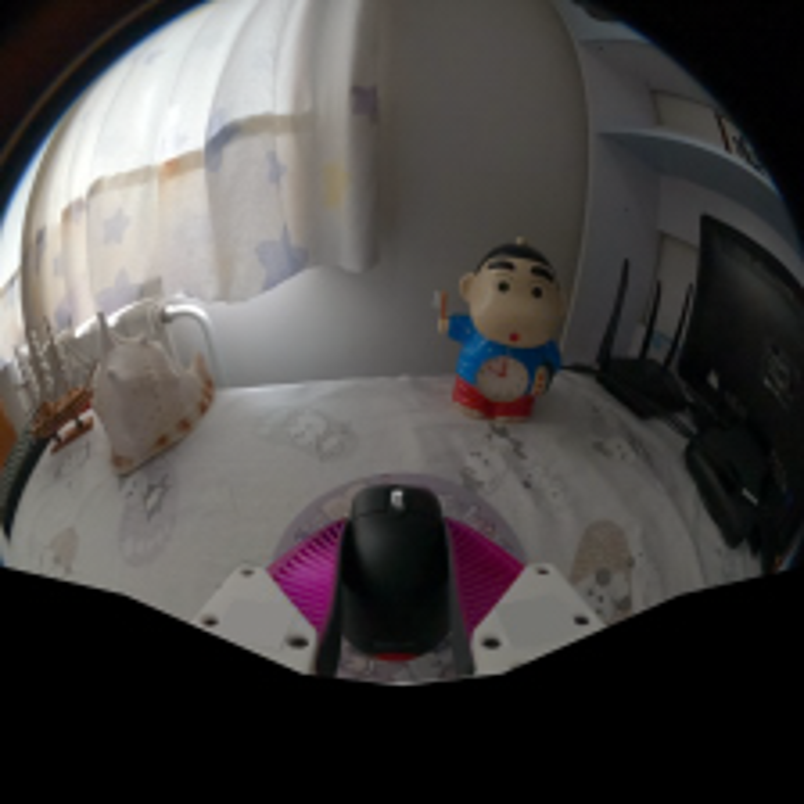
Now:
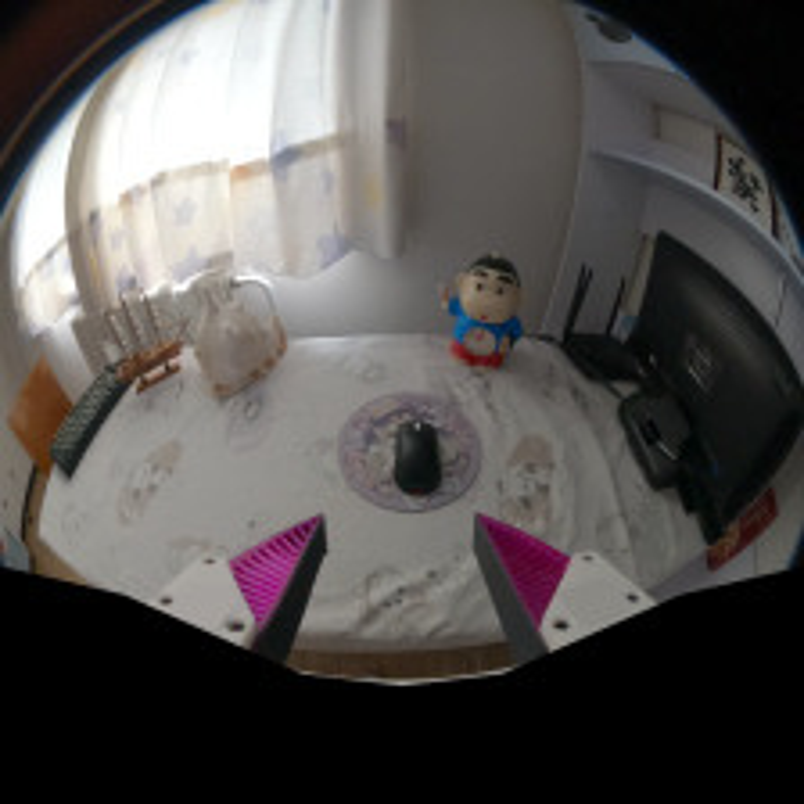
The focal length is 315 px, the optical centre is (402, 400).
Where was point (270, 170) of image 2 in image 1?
[204, 160]
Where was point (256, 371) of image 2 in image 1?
[165, 437]
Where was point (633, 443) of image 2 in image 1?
[707, 495]
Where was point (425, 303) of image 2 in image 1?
[409, 335]
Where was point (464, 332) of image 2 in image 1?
[477, 365]
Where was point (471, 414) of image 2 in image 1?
[503, 502]
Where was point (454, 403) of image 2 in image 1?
[470, 486]
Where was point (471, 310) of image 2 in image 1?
[491, 327]
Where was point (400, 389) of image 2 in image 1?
[378, 466]
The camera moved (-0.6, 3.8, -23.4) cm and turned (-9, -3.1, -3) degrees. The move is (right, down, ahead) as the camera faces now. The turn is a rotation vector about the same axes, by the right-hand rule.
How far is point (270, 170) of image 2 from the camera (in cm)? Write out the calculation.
In image 1: (204, 160)
Lens distortion: too large to triangulate
Depth ≈ 49.8 cm
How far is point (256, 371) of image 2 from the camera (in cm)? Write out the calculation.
In image 1: (165, 437)
Lens distortion: too large to triangulate
Depth ≈ 57.3 cm
